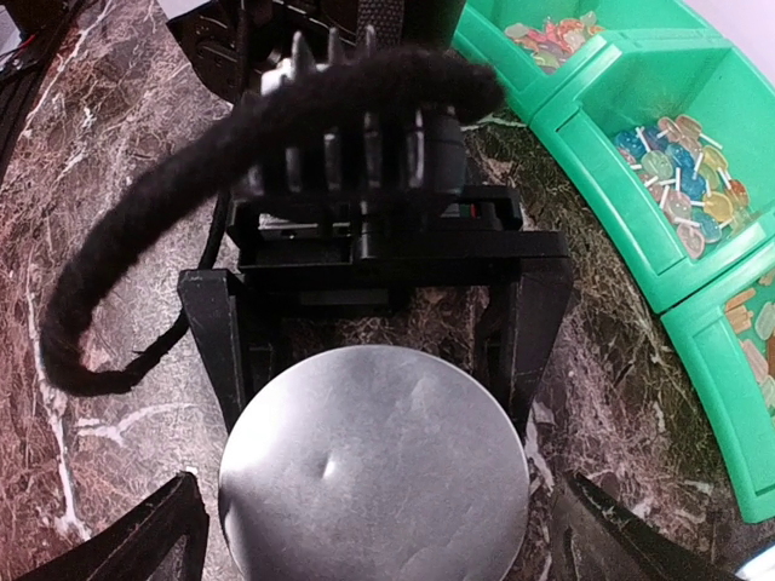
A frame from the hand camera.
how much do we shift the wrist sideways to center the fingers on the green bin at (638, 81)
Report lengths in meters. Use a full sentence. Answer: Taken left-right from the claw, the green bin at (638, 81) is located 0.149m right.
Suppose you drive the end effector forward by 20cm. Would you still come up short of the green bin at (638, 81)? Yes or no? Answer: no
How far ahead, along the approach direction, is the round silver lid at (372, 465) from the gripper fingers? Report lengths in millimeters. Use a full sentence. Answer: The forward distance from the fingertips along the gripper's pointing direction to the round silver lid at (372, 465) is 7mm.
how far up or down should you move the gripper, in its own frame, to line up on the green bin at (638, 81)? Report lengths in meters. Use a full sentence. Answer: In the end effector's frame, the vertical correction needed to align with the green bin at (638, 81) is 0.116m up.
